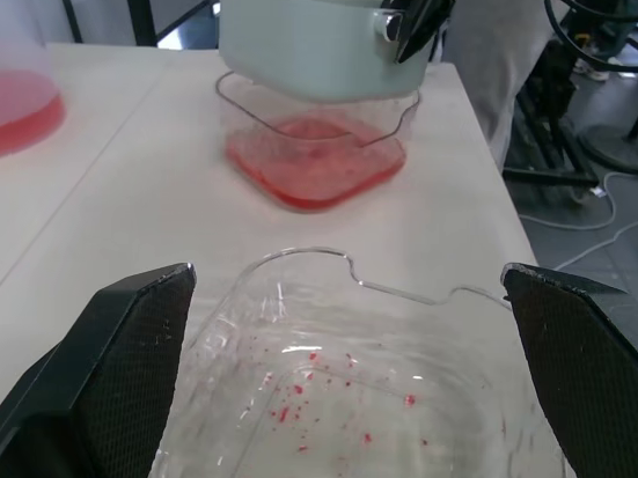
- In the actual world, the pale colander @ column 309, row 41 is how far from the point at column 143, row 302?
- About 0.266 m.
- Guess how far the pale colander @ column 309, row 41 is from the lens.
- About 0.299 m.
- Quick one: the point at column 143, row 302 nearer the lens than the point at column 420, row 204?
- Yes.
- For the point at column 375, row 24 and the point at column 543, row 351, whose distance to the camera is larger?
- The point at column 375, row 24.
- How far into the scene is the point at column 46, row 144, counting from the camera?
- About 0.450 m.
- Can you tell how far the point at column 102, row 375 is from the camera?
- About 0.060 m.
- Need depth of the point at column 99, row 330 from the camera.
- About 0.065 m.
